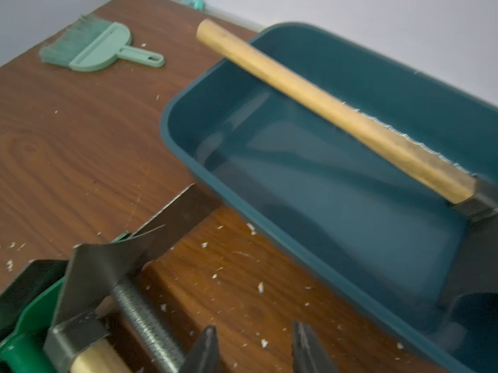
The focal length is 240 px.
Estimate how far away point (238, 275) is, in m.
0.237
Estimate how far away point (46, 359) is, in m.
0.197
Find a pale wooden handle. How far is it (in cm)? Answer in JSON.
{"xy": [420, 164], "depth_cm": 23.0}
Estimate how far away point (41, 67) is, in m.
0.412
